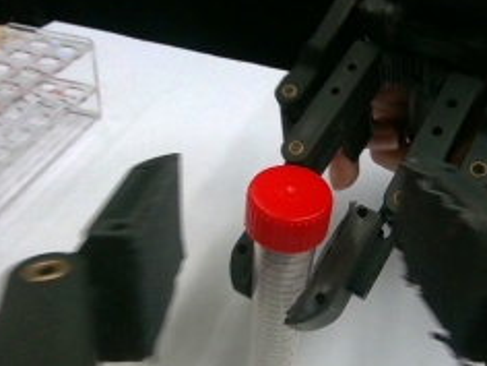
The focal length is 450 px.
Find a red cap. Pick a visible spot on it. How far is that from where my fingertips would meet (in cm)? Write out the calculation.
Where the fingertips would meet: pixel (287, 204), depth ~ 11.4 cm
Red cap: pixel (287, 193), depth ~ 10.8 cm
Ahead = object depth - fingertip depth = 10.8 - 11.4 = -0.6 cm
Right of the fingertips ~ 0.0 cm
Down from the fingertips ~ -0.3 cm
Straight-line distance = sqrt(ahead**2 + right**2 + down**2) = sqrt((-0.6)**2 + 0.0**2 + (-0.3)**2) = 0.7 cm
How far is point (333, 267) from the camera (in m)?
0.127
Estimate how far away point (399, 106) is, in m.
0.186
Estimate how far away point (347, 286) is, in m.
0.131
